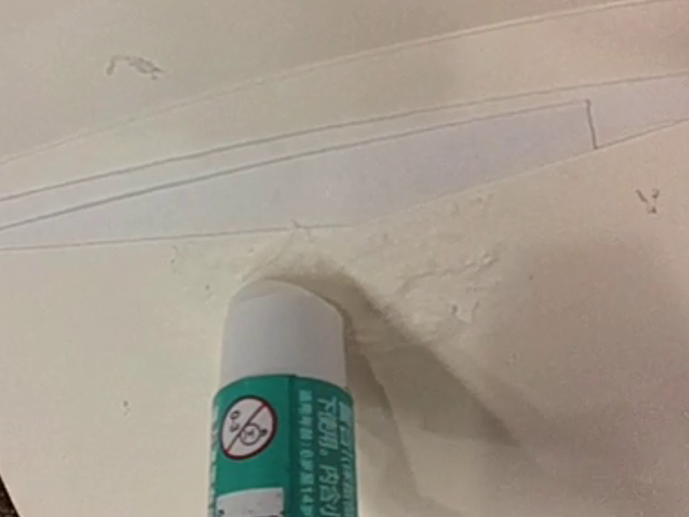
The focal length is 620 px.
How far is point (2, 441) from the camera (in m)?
0.152
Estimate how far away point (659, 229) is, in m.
0.094
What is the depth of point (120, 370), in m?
0.132
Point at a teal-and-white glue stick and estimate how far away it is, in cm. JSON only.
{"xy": [283, 490], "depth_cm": 8.0}
